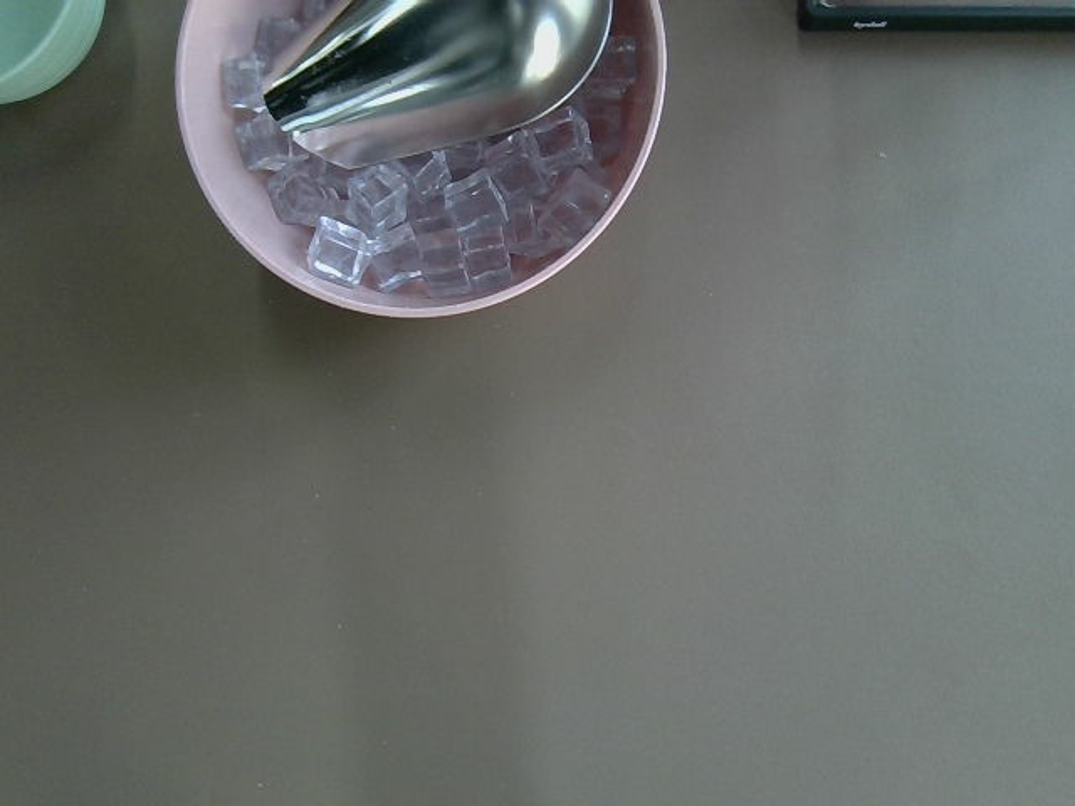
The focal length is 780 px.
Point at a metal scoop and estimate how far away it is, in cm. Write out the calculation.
Pixel: (390, 79)
Opposite edges: (267, 83), (578, 83)
Size in pixels = 578 - 267 = 311 px
Real size ~ 13.8 cm
Depth = focal length * real size / size in pixels = 780 * 13.8 / 311 = 34.6 cm
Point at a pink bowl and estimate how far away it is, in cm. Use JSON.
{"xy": [219, 29], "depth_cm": 33.9}
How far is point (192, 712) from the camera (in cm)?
42.1
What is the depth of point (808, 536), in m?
0.402
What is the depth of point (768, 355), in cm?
40.4
